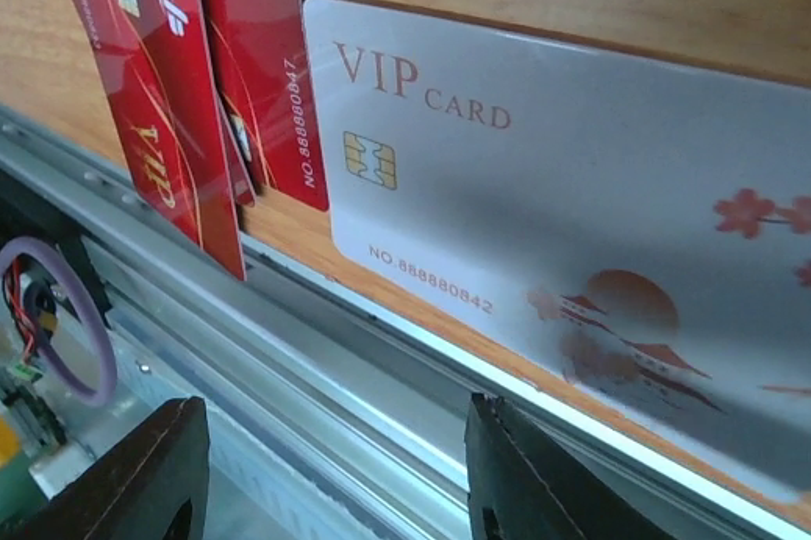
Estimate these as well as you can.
<question>In this photo, which edge of the red credit card at pixel (138, 3) faces toward the white credit card at pixel (621, 214): right or left?</question>
<answer>Right</answer>
<question>Dragging the mouse pointer from the white credit card at pixel (621, 214) to the red credit card at pixel (138, 3) in this image, which way would it move, left or right?</question>
<answer>Left</answer>
